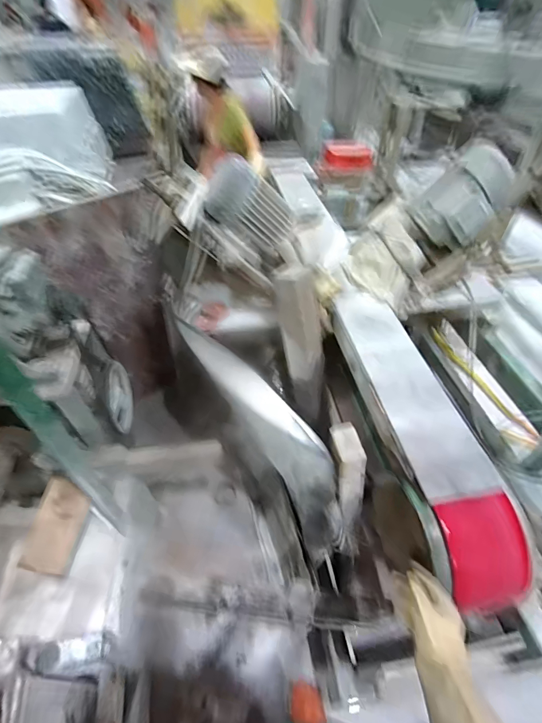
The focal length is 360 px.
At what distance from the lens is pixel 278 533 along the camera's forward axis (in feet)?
4.120

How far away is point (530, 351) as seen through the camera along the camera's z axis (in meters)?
2.168

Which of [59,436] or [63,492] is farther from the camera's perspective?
[63,492]

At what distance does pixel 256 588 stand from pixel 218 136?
2401 mm

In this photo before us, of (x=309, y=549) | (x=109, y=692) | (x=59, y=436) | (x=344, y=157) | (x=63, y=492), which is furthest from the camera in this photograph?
(x=344, y=157)

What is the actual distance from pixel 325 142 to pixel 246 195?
1532 mm

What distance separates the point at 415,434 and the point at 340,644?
23.89 inches

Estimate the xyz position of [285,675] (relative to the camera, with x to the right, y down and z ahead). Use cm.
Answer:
(4.0, 90.0, 102.1)

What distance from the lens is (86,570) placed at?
2.770ft

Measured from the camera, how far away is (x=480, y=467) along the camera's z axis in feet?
2.204

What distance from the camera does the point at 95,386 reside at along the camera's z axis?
0.944 metres

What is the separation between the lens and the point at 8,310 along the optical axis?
2.289 feet

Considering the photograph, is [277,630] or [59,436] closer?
[59,436]

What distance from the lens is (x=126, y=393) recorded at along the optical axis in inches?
41.97

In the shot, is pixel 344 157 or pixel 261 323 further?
pixel 344 157

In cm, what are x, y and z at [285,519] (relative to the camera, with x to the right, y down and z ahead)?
(4.7, 52.9, 119.3)

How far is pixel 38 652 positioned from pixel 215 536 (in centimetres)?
67.1

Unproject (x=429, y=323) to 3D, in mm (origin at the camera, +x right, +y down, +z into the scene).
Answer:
(770, -182, 1728)

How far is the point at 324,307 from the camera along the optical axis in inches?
38.82

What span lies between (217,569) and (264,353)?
0.864 metres

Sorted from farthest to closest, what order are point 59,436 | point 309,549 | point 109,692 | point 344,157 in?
point 344,157
point 309,549
point 109,692
point 59,436

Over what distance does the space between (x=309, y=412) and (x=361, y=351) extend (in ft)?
0.909

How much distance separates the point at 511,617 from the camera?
76.5cm
